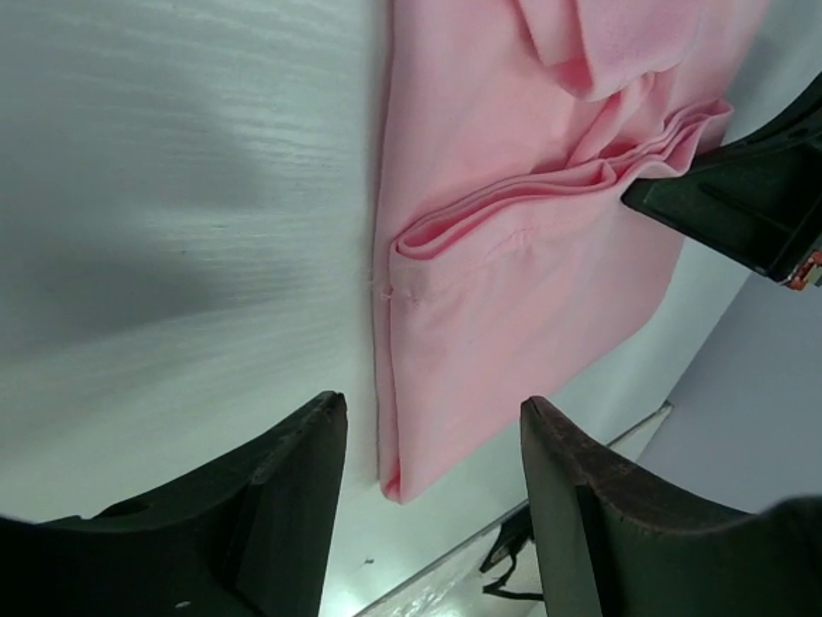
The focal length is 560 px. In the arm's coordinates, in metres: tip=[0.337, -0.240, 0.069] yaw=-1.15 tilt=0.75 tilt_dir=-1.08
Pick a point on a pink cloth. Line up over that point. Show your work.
Pink cloth: at (539, 98)
Spot straight below the gripper: (318, 292)
Gap right in the picture ≈ 0.088 m
Gap up in the picture ≈ 0.040 m
Picture right, in the arm's axes = (cos(yaw), sin(yaw)) = (cos(-1.15), sin(-1.15)) = (0.408, -0.913)
Picture up, in the arm's axes = (-sin(yaw), cos(yaw)) = (0.913, 0.408)
Move = gap right × picture right + gap up × picture up = 0.088 × (0.408, -0.913) + 0.040 × (0.913, 0.408) = (0.072, -0.064) m
New position = tip + move = (0.337, -0.240) + (0.072, -0.064) = (0.409, -0.304) m
Distance to move = √(0.072² + (-0.064)²) = 0.096 m
Already lined up (within 0.02 m)? 0.096 ≥ 0.02, so no
